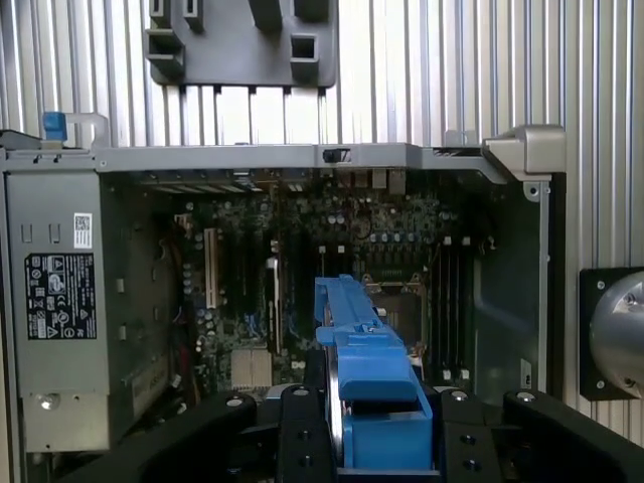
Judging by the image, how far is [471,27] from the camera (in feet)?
1.476

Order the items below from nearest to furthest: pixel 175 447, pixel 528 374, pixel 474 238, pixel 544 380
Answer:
pixel 175 447 → pixel 544 380 → pixel 528 374 → pixel 474 238

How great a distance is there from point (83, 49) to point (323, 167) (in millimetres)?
349

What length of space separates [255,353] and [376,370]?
0.357m

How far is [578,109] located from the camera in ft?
1.498

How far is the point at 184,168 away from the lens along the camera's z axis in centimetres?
28.2

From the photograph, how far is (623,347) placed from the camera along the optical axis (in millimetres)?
441

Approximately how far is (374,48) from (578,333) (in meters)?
0.415

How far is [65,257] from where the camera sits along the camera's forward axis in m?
0.289

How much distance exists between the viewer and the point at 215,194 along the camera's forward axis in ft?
1.436

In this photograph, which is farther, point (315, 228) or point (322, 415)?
point (315, 228)

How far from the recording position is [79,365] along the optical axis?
0.294 metres

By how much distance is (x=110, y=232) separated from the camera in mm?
300

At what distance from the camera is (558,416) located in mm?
99

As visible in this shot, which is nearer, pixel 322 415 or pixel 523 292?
pixel 322 415

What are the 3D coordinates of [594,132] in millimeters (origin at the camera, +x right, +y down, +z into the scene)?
(318, -134, 459)

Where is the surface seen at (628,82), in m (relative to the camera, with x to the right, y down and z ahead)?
(0.356, -0.192, 0.457)

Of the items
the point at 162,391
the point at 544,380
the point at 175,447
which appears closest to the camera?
the point at 175,447

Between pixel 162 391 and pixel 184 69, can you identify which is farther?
pixel 184 69

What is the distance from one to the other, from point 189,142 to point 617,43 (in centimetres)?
50.4

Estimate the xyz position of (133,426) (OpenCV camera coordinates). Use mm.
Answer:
(-175, 167, 368)

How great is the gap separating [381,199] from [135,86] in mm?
304

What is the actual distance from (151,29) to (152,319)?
288 millimetres
